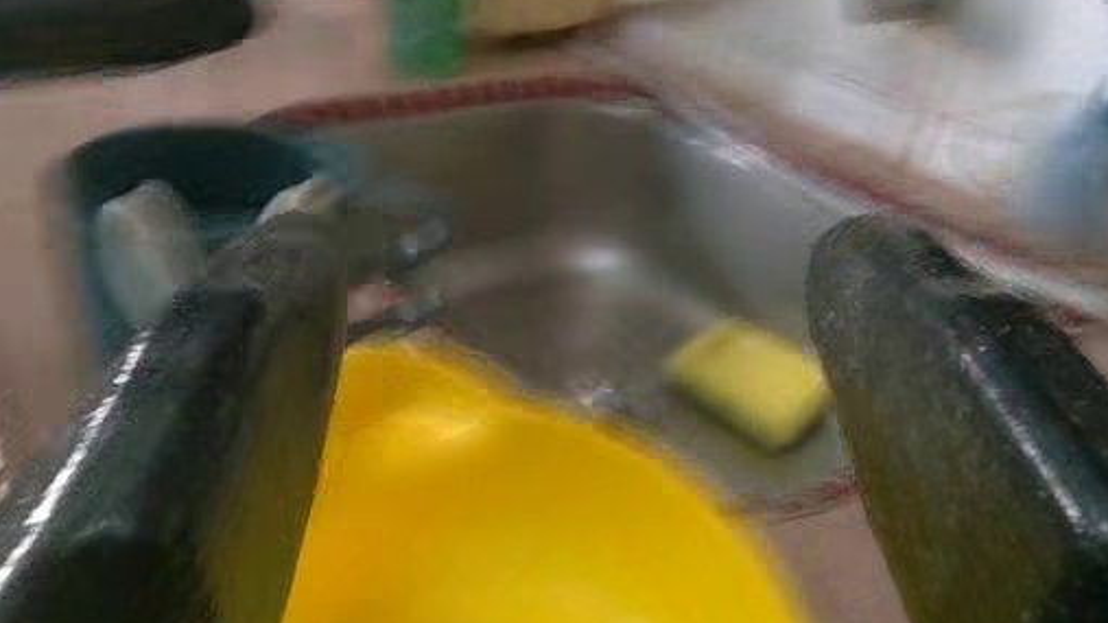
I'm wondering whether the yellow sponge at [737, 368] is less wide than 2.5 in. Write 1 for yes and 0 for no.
0
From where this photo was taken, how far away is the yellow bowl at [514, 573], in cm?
Approx. 20.7 cm.
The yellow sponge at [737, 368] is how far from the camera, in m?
Approx. 0.593 m.
